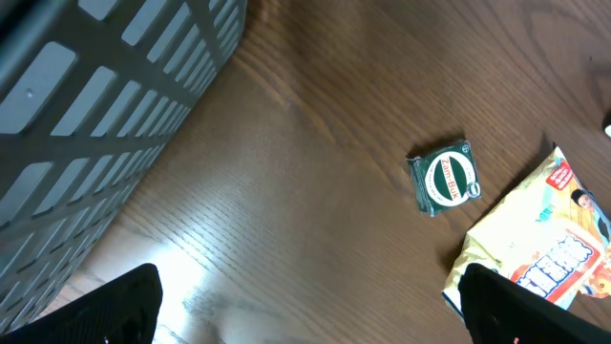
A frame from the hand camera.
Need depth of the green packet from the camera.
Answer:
About 315 millimeters from the camera.
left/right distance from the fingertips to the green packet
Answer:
Roughly 139 millimeters right.
